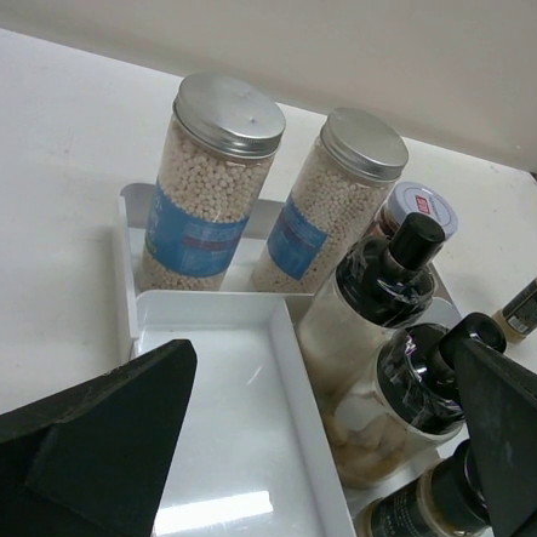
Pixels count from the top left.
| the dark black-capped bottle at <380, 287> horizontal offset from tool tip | 2.8 cm to the right. |
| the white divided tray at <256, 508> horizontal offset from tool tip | 4.2 cm to the left. |
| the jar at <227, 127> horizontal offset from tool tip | 5.0 cm to the left. |
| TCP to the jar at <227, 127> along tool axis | 13.2 cm. |
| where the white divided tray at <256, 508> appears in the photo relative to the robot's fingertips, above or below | Below. |
